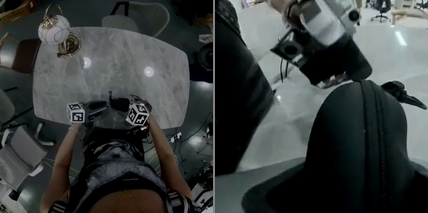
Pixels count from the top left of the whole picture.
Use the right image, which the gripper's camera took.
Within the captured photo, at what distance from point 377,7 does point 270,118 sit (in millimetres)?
4307

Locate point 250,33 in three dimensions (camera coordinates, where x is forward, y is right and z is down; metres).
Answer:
(1.145, -0.677, -0.641)

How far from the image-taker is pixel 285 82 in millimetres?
309

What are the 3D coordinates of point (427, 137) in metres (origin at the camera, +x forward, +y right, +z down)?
(0.154, 0.145, 0.048)

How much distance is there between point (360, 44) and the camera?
1.243ft

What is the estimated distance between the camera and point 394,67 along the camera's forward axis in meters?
0.269

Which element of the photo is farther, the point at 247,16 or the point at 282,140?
the point at 247,16

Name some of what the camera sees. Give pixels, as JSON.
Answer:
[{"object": "glasses case", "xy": [360, 146]}]

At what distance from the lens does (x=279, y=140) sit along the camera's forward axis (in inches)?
8.25

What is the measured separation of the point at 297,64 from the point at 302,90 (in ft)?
0.251

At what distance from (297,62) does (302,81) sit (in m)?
0.091

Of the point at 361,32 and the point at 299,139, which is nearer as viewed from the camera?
the point at 299,139

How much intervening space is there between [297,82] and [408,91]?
0.230 metres

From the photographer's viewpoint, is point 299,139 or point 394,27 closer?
point 299,139

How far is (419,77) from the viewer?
23.2cm

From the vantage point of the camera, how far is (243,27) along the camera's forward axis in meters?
1.109

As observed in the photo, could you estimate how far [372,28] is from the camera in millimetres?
460

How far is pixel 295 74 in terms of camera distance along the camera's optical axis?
32.3cm
